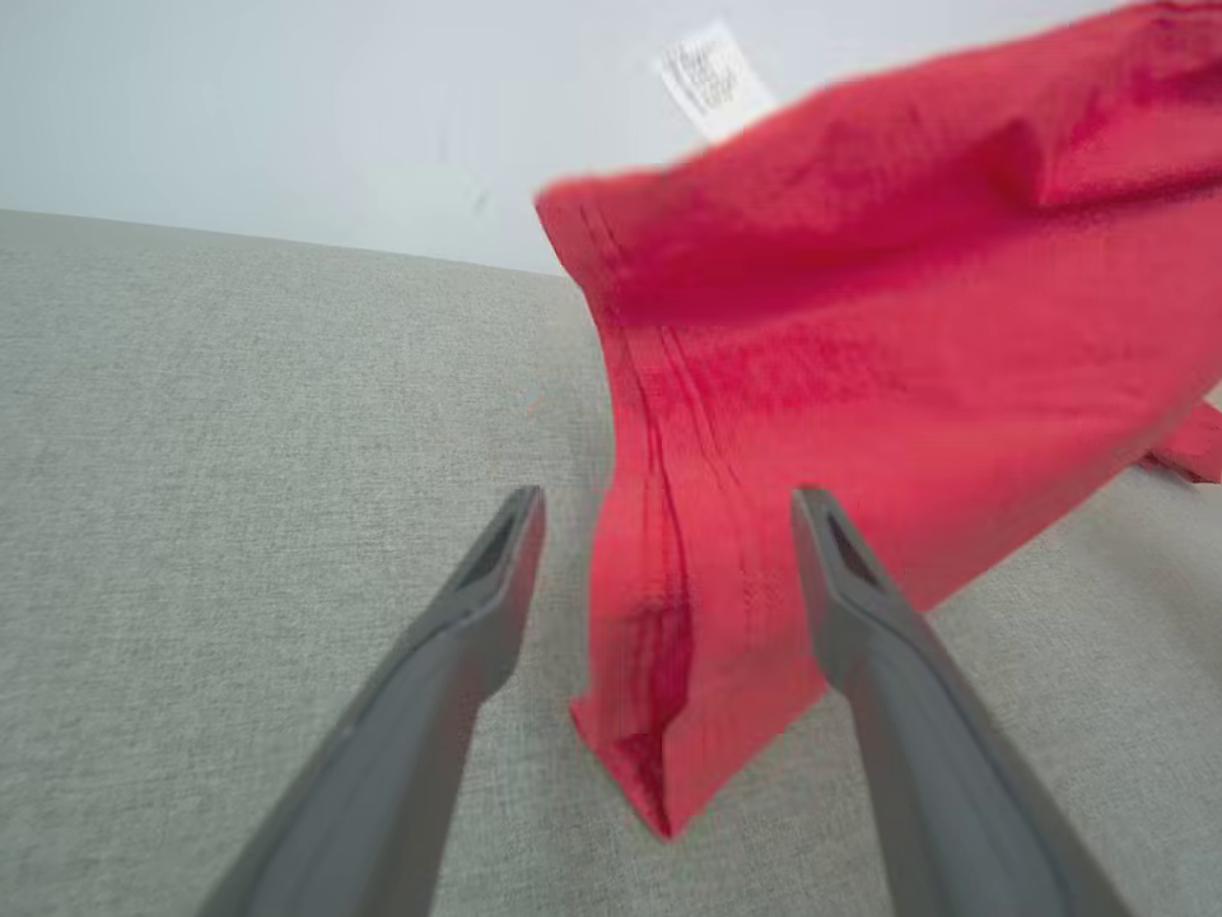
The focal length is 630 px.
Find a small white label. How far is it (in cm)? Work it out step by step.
Pixel: (714, 79)
Edge pixels: (678, 107), (747, 60)
Apparent size = √((747 − 678)² + (107 − 60)²) = 83 px
Real size ≈ 6.9 cm
Distance from the camera = focal length × real size / apparent size = 630 × 6.9 / 83 = 52.4 cm
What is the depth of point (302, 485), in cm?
21.2
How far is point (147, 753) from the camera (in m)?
0.142
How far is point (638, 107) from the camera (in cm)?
50.2
